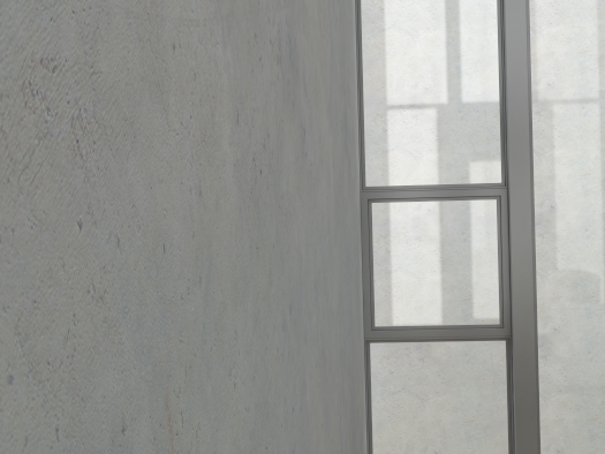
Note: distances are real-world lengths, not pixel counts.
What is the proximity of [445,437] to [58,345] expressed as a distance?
5.03m

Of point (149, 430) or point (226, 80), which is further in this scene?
point (226, 80)

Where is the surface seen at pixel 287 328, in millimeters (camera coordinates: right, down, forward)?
(-31, 214, 2157)

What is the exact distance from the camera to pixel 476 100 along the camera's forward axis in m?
5.53

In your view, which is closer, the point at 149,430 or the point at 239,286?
the point at 149,430

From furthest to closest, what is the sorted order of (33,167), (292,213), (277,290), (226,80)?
(292,213) > (277,290) > (226,80) > (33,167)

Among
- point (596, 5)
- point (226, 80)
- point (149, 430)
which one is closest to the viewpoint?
point (149, 430)

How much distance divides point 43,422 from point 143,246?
31 cm

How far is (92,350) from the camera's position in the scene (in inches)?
33.3

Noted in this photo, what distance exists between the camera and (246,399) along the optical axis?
1.60m

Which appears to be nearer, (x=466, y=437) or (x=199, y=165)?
(x=199, y=165)

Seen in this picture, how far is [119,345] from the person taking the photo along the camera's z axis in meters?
0.92

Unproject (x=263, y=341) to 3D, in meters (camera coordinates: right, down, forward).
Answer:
(-0.07, 0.20, 1.80)

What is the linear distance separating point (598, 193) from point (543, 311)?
0.71 meters

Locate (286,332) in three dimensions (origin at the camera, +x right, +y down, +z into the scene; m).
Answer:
(-0.03, 0.22, 2.14)

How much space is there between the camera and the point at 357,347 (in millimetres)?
4916

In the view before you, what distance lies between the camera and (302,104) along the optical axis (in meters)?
2.59

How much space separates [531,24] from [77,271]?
5.01 meters

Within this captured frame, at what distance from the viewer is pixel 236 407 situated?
4.99ft

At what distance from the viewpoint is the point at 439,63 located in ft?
18.2

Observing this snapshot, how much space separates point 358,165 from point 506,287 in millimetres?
1037

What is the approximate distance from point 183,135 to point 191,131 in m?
0.05

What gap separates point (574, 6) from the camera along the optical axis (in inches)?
215
